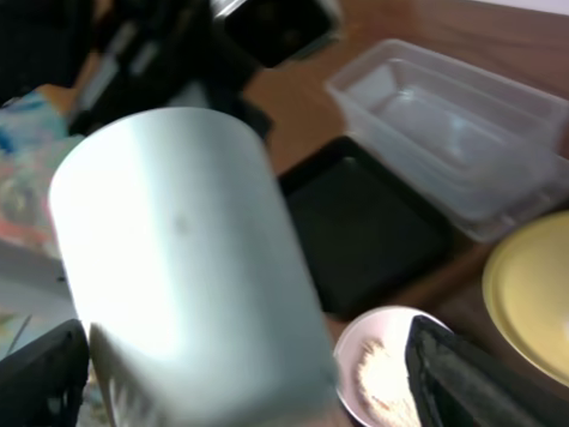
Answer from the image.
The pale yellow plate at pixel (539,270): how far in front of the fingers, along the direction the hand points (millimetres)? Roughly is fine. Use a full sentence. The along-axis distance from the fingertips to the pale yellow plate works out to 256 mm.
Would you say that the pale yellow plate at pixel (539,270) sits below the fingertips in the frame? No.
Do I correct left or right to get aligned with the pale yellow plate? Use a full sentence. To bring the tool in line with the pale yellow plate, nudge it right.
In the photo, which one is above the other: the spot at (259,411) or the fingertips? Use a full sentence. The fingertips appear above the spot at (259,411) in the photo.
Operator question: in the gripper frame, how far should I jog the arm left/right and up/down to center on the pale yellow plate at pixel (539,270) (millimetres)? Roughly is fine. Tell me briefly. You'd move 299 mm to the right and 145 mm down.
